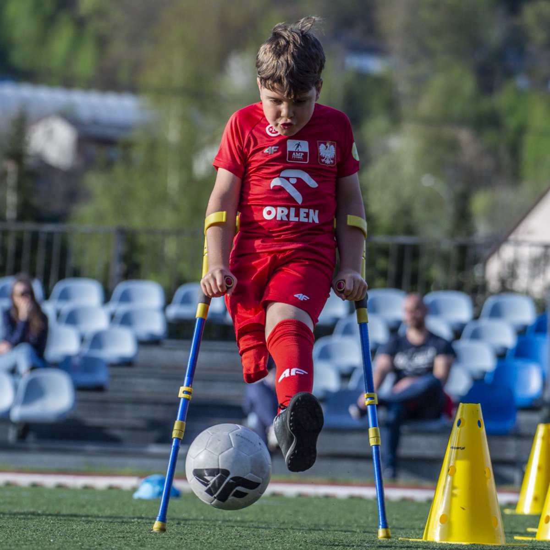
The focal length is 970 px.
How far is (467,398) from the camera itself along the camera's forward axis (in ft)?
32.4

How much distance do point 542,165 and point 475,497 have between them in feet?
223

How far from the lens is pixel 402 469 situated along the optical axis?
9.70 metres

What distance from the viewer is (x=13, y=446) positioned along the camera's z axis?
386 inches

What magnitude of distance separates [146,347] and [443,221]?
117ft

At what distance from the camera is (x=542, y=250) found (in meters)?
16.2

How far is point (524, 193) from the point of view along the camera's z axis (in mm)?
60625

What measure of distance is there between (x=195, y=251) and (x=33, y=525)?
18.2 metres

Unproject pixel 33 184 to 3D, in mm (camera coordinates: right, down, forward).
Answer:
(-6802, -2560, 27422)

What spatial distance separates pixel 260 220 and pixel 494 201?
59426 millimetres

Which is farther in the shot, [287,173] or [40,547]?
[287,173]

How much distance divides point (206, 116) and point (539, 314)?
1133 inches

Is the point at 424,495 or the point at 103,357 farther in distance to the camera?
the point at 103,357

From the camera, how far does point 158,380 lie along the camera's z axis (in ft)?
37.7

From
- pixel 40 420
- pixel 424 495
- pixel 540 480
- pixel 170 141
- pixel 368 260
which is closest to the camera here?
pixel 540 480

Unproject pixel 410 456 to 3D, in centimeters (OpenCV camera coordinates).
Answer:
(135, 181, 972)

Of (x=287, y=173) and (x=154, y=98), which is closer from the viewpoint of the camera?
(x=287, y=173)

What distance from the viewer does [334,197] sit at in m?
4.33

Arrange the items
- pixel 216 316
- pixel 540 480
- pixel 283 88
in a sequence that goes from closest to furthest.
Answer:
pixel 283 88 < pixel 540 480 < pixel 216 316

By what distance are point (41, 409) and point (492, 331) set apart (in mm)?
5413

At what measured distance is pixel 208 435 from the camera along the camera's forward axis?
4.09 m

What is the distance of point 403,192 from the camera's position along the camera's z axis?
42281 millimetres

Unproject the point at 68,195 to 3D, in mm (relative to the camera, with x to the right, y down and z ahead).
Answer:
(-11711, -4510, 55281)
